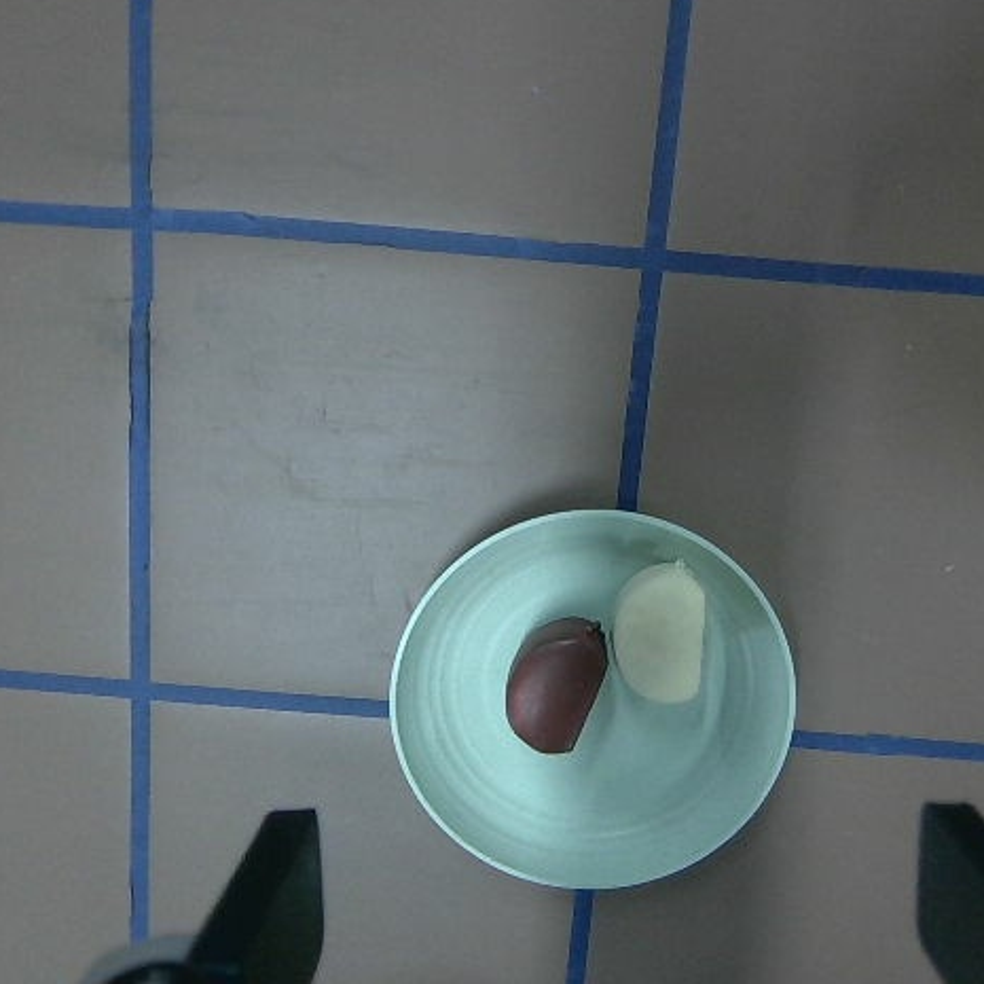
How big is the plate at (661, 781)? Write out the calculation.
Real size ≈ 20.1 cm
Edges: (390, 699), (794, 699)
Size in the image = 794 - 390 = 404 px
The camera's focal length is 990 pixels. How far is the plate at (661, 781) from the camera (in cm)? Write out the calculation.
Depth = focal length × real size / size in the image = 990 × 20.1 / 404 = 49.3 cm
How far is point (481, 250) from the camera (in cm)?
46.4
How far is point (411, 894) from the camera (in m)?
0.556
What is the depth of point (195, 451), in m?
0.492
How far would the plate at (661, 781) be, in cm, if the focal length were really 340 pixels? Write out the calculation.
Depth = focal length × real size / size in the image = 340 × 20.1 / 404 = 16.9 cm
